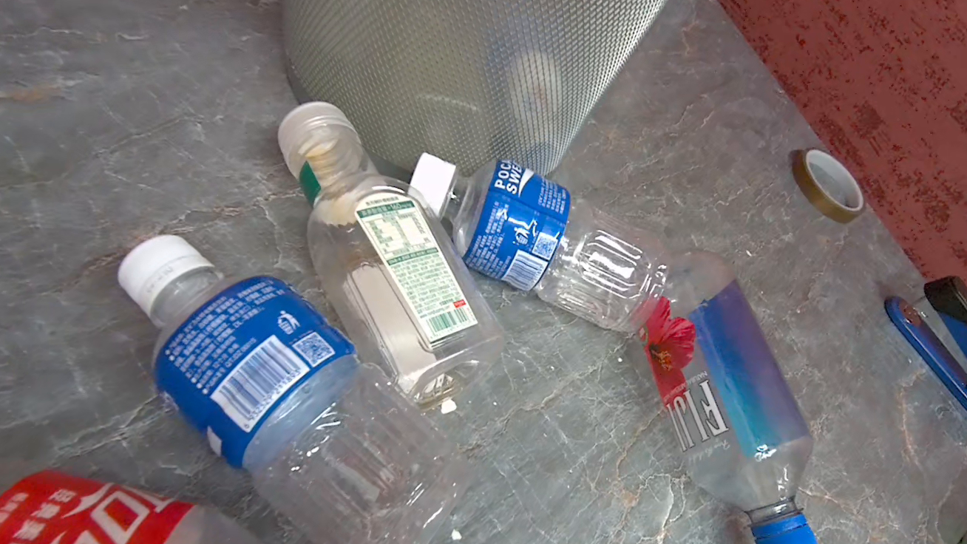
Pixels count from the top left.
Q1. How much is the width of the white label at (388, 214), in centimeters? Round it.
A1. I'd estimate 3 centimeters.

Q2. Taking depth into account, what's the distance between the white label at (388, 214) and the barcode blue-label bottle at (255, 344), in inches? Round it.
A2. It comes to 3 inches.

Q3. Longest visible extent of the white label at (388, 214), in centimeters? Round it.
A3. It measures roughly 8 centimeters.

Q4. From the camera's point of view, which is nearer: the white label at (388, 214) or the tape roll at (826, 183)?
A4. That would be the white label.

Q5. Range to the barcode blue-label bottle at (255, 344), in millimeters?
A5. Around 184 millimeters.

